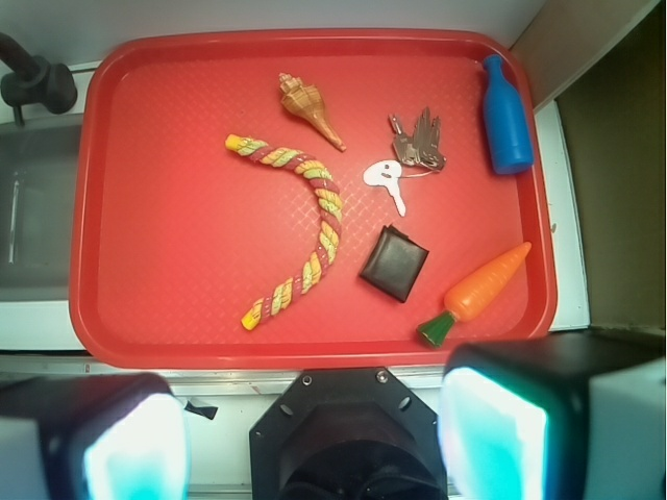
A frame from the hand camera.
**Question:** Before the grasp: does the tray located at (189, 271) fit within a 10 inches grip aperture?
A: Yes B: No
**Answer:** B: No

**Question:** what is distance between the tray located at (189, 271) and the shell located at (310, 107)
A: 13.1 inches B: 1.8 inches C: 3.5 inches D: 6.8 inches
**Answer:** D: 6.8 inches

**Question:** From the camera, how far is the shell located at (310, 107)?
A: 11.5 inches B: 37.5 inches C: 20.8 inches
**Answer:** A: 11.5 inches

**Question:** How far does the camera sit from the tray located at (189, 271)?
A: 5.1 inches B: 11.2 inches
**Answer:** B: 11.2 inches

